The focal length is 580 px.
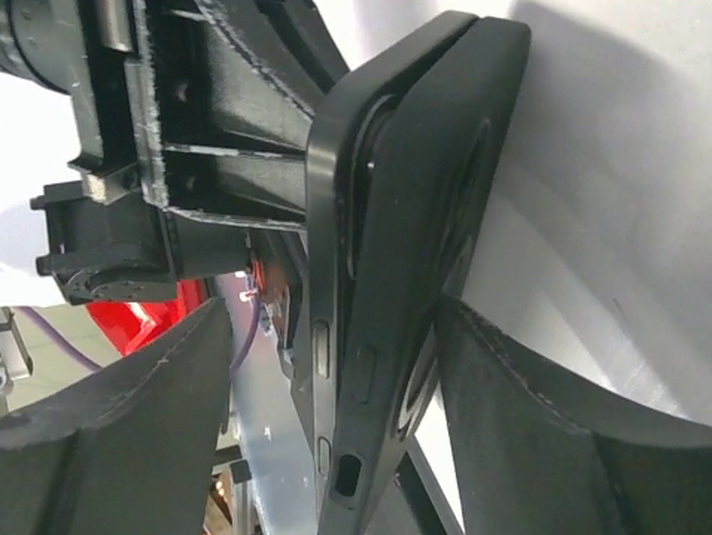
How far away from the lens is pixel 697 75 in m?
0.103

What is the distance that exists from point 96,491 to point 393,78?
0.280 feet

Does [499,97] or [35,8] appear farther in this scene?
[35,8]

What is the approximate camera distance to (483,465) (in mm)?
103

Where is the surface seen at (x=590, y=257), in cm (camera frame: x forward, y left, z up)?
(13.7, -5.5, 0.3)

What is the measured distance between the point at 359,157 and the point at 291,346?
32.9 centimetres

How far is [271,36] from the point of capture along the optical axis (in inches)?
6.05

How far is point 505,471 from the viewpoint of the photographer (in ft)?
0.294

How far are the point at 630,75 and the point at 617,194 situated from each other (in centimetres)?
2.5

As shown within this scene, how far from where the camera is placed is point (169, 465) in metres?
0.095

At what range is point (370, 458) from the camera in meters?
0.140

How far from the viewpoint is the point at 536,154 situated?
0.481 feet

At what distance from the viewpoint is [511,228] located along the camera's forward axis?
6.40 inches

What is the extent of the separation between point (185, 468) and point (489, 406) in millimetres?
54

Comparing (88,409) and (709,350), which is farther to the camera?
(709,350)

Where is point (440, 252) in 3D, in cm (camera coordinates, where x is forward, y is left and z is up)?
(11.6, -1.7, 0.3)

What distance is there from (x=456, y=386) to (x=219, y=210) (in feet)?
0.318

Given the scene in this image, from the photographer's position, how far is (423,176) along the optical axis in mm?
98

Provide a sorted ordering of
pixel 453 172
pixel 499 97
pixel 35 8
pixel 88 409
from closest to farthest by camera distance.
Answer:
pixel 88 409, pixel 453 172, pixel 499 97, pixel 35 8

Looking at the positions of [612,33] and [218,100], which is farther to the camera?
[218,100]

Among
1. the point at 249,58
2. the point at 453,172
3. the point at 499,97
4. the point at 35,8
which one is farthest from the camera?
the point at 35,8

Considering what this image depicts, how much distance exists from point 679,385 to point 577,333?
0.029 metres

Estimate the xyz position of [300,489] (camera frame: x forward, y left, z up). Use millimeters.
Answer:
(502, 48, -189)
